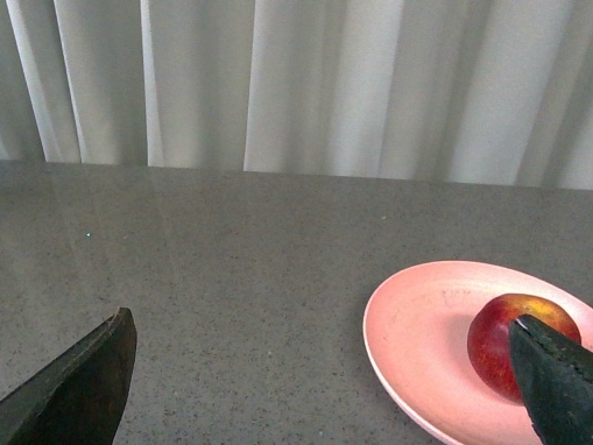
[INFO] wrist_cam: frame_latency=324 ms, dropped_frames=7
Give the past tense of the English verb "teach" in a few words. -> Taught
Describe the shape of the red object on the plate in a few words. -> Round, like a ball
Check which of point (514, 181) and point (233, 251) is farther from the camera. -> point (514, 181)
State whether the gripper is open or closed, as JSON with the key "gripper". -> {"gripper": "open"}
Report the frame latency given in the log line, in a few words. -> 324 ms
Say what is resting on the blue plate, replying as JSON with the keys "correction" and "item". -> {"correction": "the plate is pink, not blue", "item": "a round red fruit-like object"}
